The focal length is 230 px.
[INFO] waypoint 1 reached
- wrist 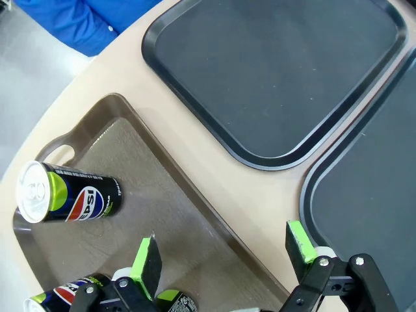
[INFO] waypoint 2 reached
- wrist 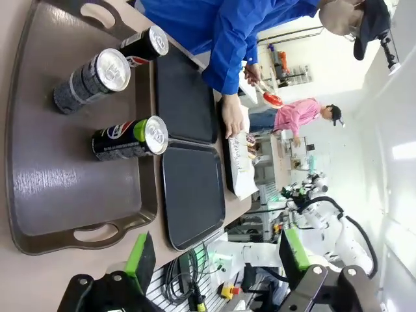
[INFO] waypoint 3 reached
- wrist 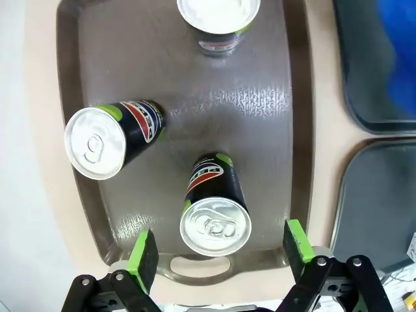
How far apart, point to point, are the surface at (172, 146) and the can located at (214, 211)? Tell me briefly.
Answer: 12.9 cm or so.
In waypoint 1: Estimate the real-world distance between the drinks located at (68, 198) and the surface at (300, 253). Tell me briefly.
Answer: Roughly 17.5 cm in a straight line.
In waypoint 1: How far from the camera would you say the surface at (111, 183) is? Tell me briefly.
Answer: Roughly 24.2 cm from the viewpoint.
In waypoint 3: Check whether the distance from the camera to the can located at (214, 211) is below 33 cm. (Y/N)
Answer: Y.
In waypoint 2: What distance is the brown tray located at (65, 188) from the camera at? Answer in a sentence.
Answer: Its depth is about 28.4 cm.
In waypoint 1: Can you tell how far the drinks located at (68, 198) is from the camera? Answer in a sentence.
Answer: That's 16.8 cm.
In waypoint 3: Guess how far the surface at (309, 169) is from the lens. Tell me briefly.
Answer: Looks like 25.5 cm.
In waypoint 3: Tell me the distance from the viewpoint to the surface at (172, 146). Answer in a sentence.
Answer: That's 26.9 cm.
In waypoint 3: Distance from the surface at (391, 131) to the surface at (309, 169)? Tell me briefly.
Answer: Around 14.5 cm, point to point.
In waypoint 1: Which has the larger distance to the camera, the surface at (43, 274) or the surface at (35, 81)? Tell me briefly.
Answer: The surface at (35, 81), I'd say.
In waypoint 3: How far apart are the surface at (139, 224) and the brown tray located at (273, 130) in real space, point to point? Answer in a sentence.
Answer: They're about 21.3 cm apart.
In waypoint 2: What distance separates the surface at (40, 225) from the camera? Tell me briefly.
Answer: Depth: 23.9 cm.
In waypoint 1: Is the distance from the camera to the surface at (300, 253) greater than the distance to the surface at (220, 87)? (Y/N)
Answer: N.
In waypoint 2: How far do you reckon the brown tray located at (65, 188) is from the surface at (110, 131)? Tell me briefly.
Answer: Roughly 10.4 cm in a straight line.
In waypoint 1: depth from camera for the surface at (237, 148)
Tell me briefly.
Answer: Somewhere near 24.8 cm.
